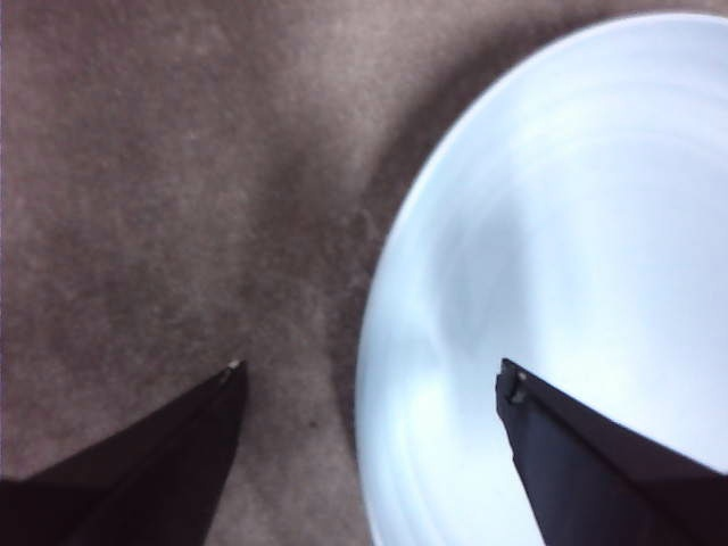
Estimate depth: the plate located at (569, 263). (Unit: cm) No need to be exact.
About 16 centimetres.
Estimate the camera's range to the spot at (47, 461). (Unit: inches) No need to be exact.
Roughly 5 inches from the viewpoint.
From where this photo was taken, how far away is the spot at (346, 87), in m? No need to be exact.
It's about 0.15 metres away.
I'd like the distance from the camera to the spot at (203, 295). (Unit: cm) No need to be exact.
Roughly 14 centimetres from the viewpoint.
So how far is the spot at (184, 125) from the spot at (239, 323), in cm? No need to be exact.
Just about 5 centimetres.
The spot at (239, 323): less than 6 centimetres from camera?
No
